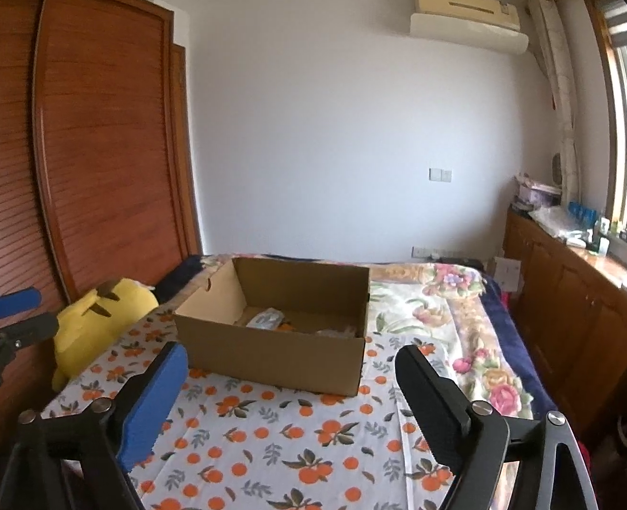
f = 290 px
<question>Not the pixel distance, the real one: how far is pixel (246, 75) from pixel (449, 170)? No need to be exact. Tell me briefly.</question>
<answer>Straight line: 1.7 m.</answer>
<question>Pixel (484, 219) is how far from the camera? No need to be exact. Tell me briefly.</question>
<answer>Roughly 2.0 m.</answer>
<question>For my depth test, please say which of pixel (449, 170) and pixel (339, 478) is the farther object. Tell me briefly.</question>
<answer>Pixel (449, 170), I'd say.</answer>
<question>whats closer to the camera pixel (246, 75) or pixel (307, 474)
Tell me briefly.</question>
<answer>Pixel (307, 474), I think.</answer>
<question>Checking: how far is pixel (348, 77) from my camera right now? No need to be exact. Answer in a sentence.</question>
<answer>The camera is 1.8 m from pixel (348, 77).</answer>
<question>Guess how far pixel (449, 135) is from the lens. No need to be exact. Tell me briefly.</question>
<answer>Close to 1.8 m.</answer>
<question>In three-dimensional space, how far apart are pixel (307, 474) and pixel (348, 77)? No need to be exact. Tell me briefly.</question>
<answer>Roughly 2.2 m.</answer>
